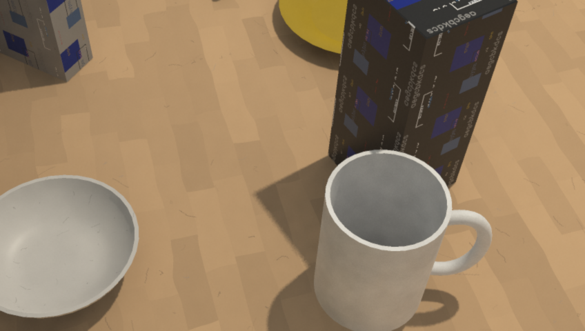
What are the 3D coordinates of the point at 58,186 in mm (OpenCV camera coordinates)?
(-179, 16, 569)

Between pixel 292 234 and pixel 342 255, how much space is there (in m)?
0.112

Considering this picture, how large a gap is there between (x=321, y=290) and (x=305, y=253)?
1.90 inches

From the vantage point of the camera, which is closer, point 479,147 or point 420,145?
point 420,145

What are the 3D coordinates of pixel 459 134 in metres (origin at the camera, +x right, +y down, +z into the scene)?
(0.126, -0.023, 0.563)

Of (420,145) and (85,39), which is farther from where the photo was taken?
(85,39)

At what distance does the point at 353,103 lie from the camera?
55.9 cm

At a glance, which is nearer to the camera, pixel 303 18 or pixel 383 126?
pixel 383 126

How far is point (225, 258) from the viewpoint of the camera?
563 mm

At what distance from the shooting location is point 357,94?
0.549 metres

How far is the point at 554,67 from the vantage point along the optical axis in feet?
2.359

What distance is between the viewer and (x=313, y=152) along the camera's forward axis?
635 mm

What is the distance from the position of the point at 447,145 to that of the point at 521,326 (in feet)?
0.467

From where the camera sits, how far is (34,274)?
1.779 feet

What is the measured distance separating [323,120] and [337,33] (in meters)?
0.115

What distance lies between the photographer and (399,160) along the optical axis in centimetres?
50.0

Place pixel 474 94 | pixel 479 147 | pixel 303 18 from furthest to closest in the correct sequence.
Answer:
pixel 303 18 → pixel 479 147 → pixel 474 94

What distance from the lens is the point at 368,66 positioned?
0.519 m

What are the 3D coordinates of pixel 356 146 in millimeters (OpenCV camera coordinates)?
(50, -15, 582)

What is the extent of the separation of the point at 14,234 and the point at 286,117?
0.804 feet

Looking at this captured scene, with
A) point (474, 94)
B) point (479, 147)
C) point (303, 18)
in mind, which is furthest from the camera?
point (303, 18)

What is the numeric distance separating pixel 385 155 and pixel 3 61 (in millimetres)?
390

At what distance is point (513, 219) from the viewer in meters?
0.599
